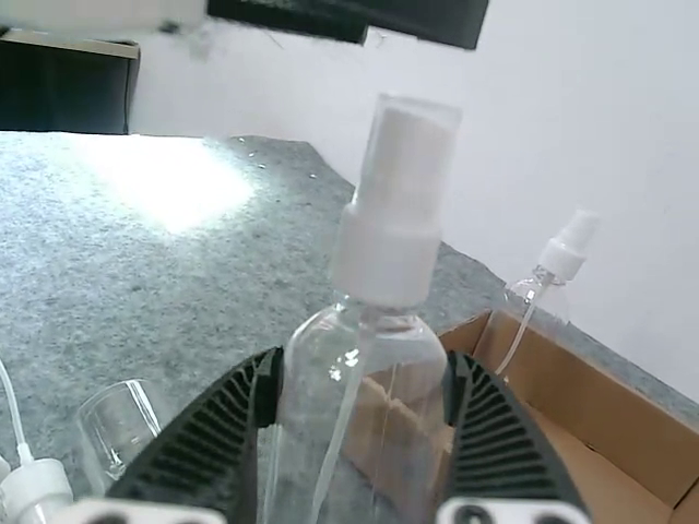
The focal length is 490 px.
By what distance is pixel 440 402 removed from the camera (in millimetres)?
125

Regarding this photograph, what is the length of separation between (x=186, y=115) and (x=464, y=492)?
1.040m

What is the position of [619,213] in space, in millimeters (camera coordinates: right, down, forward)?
(231, -44, 440)

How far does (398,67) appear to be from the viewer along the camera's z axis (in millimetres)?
593

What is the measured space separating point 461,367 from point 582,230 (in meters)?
0.184

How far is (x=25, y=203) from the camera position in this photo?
40.6cm

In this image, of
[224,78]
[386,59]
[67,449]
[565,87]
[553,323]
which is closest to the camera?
[67,449]

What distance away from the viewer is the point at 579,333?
1.541 feet

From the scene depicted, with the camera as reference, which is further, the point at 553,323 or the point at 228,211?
the point at 228,211

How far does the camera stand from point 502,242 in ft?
1.726

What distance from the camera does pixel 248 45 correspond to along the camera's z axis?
31.94 inches

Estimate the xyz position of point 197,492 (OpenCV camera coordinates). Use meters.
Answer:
(-0.028, 0.039, 0.084)

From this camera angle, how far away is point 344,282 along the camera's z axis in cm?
11.7

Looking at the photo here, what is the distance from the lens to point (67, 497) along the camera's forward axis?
0.651 feet

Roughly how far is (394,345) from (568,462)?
0.812 feet

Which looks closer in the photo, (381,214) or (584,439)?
(381,214)

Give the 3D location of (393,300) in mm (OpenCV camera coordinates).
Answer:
(8, 9, 115)

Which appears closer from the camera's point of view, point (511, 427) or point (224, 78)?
point (511, 427)

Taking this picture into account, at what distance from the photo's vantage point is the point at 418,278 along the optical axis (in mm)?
116

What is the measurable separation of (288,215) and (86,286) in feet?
0.756

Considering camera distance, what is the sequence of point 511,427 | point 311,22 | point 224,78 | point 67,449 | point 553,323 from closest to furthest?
point 511,427 < point 311,22 < point 67,449 < point 553,323 < point 224,78

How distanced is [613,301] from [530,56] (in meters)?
0.246

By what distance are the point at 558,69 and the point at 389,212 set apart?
1.409 feet
